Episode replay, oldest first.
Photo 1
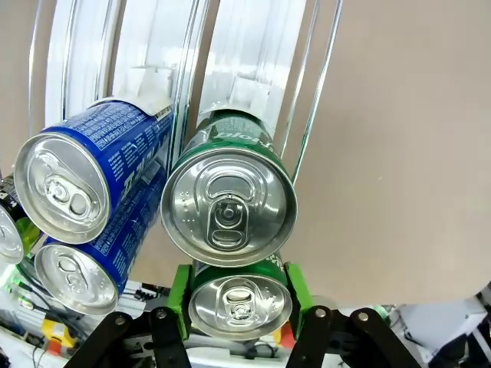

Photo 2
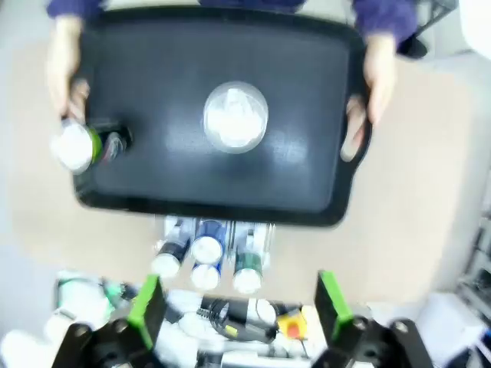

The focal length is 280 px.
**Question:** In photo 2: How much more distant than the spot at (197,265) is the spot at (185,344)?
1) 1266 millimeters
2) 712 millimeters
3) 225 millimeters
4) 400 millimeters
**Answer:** 4)

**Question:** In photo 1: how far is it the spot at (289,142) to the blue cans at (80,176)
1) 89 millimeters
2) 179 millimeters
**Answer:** 2)

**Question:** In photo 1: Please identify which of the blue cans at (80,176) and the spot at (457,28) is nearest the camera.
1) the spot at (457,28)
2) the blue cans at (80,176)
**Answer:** 2)

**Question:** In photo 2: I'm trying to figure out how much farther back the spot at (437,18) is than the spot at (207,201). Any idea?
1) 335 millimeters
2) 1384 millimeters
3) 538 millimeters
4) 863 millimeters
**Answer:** 3)

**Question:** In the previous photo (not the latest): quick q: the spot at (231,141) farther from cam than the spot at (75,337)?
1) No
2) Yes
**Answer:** 1)

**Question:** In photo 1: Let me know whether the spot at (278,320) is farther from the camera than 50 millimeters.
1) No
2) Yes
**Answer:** 2)

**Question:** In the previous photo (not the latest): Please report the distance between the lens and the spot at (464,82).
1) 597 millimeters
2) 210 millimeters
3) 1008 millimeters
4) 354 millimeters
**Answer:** 2)

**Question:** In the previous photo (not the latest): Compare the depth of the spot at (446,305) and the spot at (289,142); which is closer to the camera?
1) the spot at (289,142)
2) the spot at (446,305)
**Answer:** 1)

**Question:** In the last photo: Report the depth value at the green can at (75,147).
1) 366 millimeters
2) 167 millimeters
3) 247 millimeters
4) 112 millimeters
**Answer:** 3)

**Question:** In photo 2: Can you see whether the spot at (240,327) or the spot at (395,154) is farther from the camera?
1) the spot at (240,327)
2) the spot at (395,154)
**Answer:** 1)

